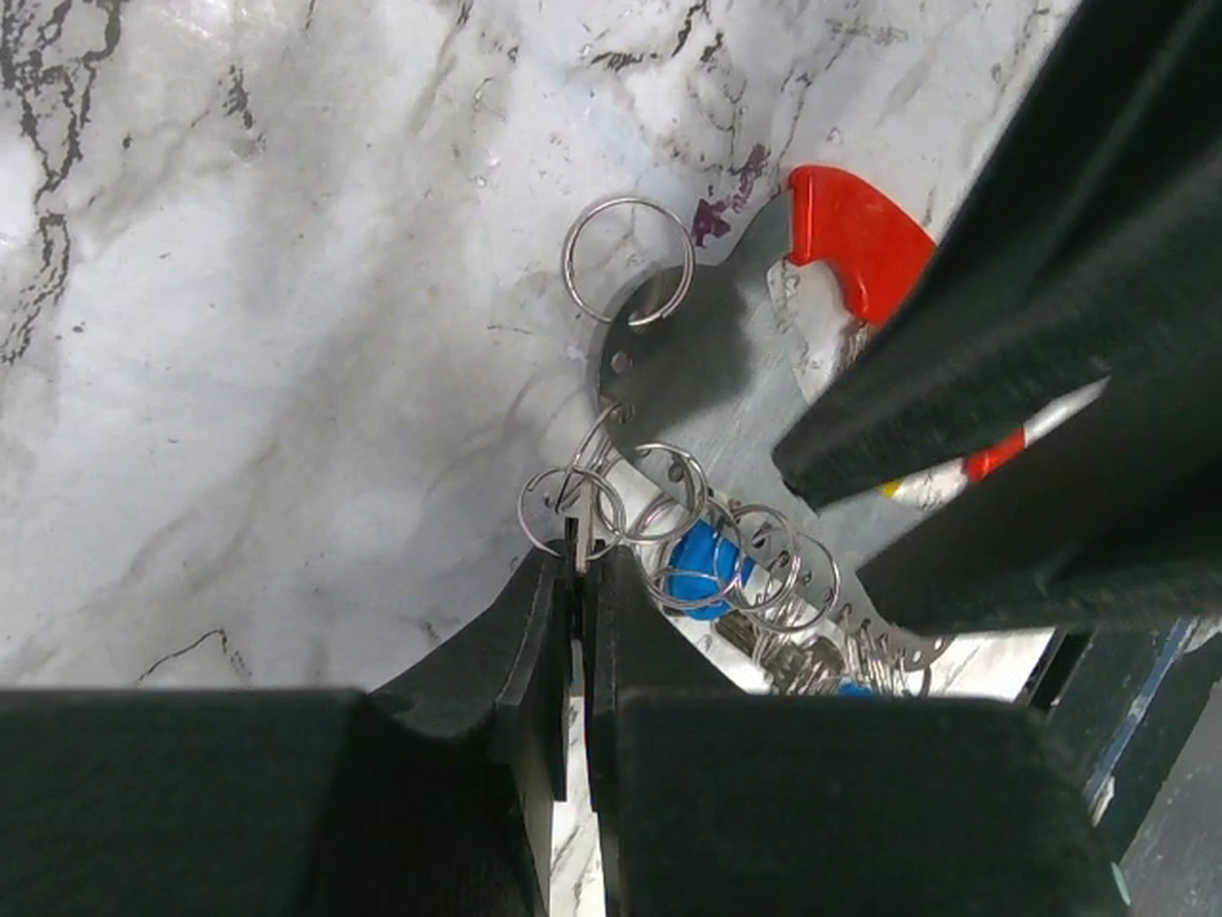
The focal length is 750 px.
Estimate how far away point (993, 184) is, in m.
0.09
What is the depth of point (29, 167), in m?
0.10
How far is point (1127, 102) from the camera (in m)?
0.09
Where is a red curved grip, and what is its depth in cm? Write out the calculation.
Location: (850, 228)
Opposite edges: (826, 261), (884, 195)
Span in the image = sqrt((884 - 826)^2 + (261 - 195)^2) = 88 px
Real span: about 2.0 cm
Depth = focal length * real span / span in the image = 750 * 2.0 / 88 = 17.0 cm
